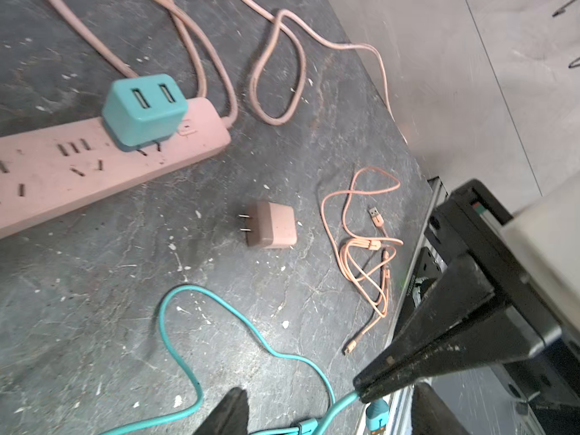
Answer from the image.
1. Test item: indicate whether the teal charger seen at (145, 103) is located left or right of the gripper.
Left.
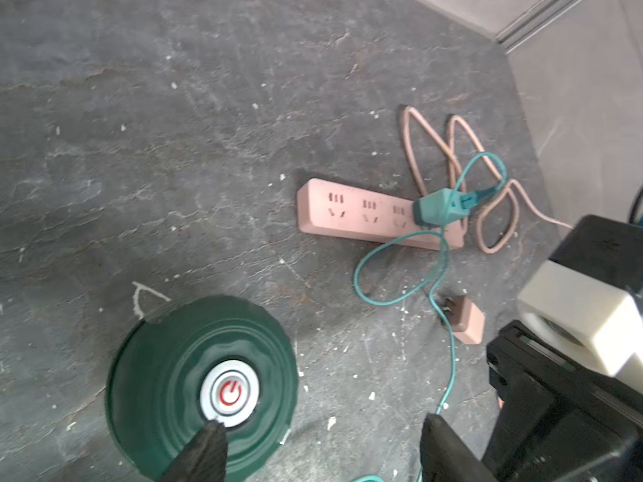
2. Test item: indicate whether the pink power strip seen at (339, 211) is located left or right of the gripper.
Right.
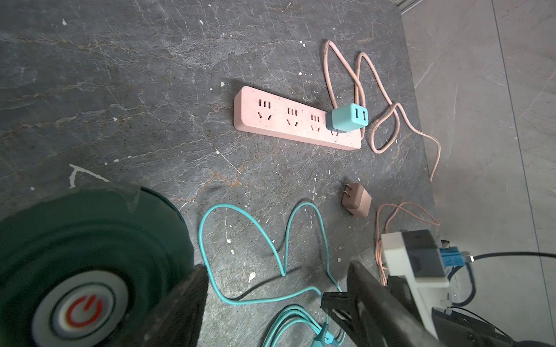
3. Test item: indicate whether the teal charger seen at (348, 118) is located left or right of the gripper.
Right.
